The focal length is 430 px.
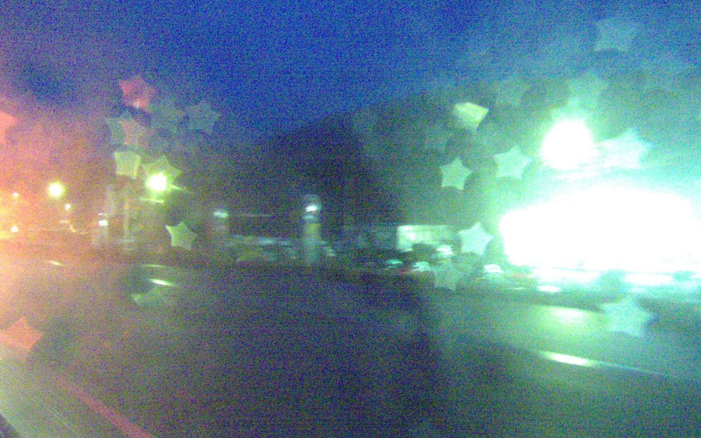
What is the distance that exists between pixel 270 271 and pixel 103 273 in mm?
4228

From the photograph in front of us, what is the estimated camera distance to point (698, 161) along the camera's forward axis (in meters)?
25.1

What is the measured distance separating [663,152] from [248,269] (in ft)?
70.6

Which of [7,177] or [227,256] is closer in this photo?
[227,256]

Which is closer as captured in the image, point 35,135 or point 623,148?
point 35,135

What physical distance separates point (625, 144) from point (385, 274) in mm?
20514

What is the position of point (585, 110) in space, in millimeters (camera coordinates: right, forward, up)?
(14779, 27549, 6657)

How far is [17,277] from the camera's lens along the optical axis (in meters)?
9.95

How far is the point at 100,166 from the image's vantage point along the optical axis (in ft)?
240

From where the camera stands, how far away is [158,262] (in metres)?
13.8

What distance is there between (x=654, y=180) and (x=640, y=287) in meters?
19.9

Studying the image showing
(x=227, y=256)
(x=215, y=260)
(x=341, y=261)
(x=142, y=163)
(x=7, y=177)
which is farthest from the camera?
(x=142, y=163)

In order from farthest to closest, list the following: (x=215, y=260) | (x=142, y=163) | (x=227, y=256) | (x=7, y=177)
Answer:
1. (x=142, y=163)
2. (x=7, y=177)
3. (x=227, y=256)
4. (x=215, y=260)

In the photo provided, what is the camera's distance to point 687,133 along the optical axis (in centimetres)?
2246

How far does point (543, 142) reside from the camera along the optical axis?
80.5 feet

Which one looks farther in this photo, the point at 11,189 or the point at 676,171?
the point at 11,189

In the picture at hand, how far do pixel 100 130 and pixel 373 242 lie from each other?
242 ft

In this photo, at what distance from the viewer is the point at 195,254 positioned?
14797mm

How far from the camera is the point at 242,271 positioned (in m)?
12.8

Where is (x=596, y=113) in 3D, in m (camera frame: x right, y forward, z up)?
(13.19, 23.49, 5.54)

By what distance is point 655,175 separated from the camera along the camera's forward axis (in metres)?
24.0

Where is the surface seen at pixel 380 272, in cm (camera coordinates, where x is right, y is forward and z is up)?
(73, 1071, -128)

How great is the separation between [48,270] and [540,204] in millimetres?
46511
